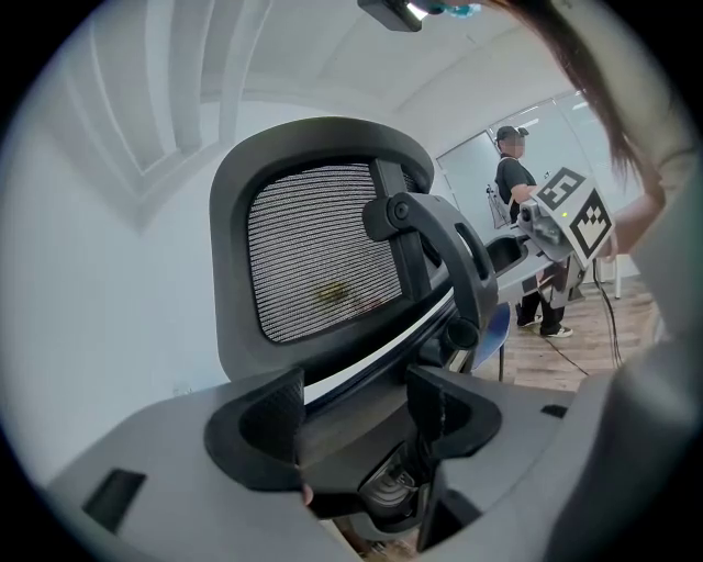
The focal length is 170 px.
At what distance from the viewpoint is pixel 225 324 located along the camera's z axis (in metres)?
0.087

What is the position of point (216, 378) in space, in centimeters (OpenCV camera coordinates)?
(-57.2, 40.9, 52.9)

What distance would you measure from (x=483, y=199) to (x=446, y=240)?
8.329 feet

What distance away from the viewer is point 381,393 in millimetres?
85

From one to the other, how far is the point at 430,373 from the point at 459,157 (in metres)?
2.757

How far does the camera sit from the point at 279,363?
0.089 meters

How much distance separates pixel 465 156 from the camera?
1.629 metres

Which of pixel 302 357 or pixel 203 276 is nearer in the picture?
pixel 302 357

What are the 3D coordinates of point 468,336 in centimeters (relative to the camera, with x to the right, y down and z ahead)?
(7.6, 3.5, 9.2)

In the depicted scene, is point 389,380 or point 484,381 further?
point 389,380

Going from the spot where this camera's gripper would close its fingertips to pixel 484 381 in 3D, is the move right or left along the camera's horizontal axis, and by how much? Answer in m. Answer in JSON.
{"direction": "right", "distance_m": 0.048}

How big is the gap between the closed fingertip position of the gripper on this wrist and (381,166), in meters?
0.143

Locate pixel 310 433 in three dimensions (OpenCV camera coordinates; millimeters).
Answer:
(-22, 80, 68)

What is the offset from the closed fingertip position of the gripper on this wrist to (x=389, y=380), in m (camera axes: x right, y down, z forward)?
(0.014, 0.004, -0.022)

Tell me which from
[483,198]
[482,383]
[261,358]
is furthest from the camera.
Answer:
[483,198]

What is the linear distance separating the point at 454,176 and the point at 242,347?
2.738 metres

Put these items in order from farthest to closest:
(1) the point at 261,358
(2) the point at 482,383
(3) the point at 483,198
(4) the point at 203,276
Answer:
1. (3) the point at 483,198
2. (4) the point at 203,276
3. (1) the point at 261,358
4. (2) the point at 482,383

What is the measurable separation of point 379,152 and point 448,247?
88 mm

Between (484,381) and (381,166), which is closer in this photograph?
(484,381)

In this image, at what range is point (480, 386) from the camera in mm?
50

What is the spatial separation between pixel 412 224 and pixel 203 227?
2.697ft

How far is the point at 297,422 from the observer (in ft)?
0.217

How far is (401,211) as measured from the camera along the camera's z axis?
0.103m

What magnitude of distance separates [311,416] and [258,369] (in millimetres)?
42

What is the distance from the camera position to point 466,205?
73.82 inches

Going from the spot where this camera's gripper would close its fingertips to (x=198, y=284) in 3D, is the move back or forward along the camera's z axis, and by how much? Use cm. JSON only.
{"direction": "forward", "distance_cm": 41.4}

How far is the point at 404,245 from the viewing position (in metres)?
0.114
